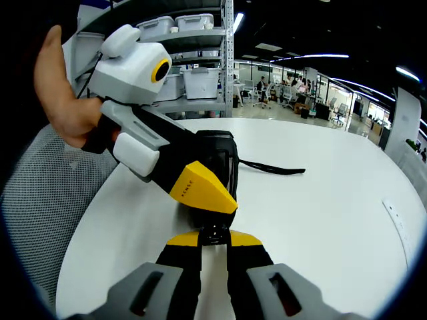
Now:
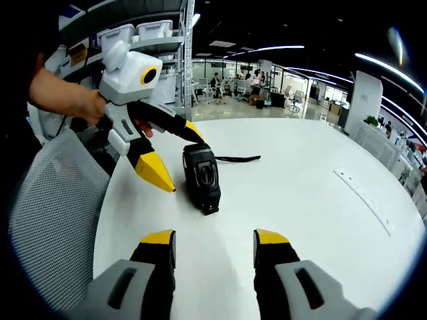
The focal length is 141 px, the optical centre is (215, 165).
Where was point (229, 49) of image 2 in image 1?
[276, 53]
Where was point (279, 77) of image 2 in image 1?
[325, 87]
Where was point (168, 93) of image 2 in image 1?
[209, 87]
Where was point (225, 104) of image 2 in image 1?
[270, 109]
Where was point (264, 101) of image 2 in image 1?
[309, 110]
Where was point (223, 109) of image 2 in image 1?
[268, 114]
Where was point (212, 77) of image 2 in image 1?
[258, 80]
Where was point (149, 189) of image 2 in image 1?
[151, 188]
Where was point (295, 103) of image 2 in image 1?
[339, 117]
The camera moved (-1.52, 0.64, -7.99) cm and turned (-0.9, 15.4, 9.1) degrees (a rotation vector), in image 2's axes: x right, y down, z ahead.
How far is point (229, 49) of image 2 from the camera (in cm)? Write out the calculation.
In image 1: (276, 53)
Lens distortion: too large to triangulate
Estimated depth ≈ 430.7 cm
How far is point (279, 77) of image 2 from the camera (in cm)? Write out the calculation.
In image 1: (325, 87)
Lens distortion: too large to triangulate
Estimated depth ≈ 474.6 cm
